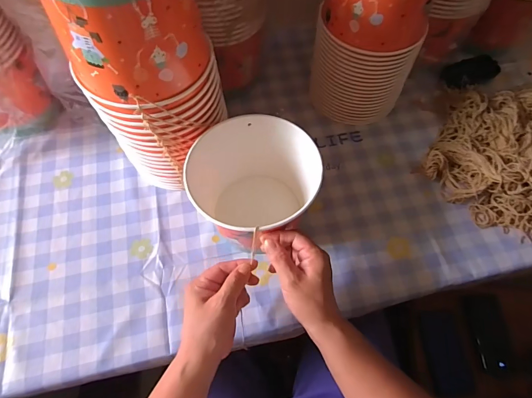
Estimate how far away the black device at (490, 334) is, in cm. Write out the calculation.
Edges: (478, 293), (502, 373)
Actual size: about 18.0 cm
Size in the image = sqrt((502 - 478)^2 + (373 - 293)^2) = 84 px
Focal length: about 340 px
Distance = focal length * actual size / size in the image = 340 * 18.0 / 84 = 72.9 cm
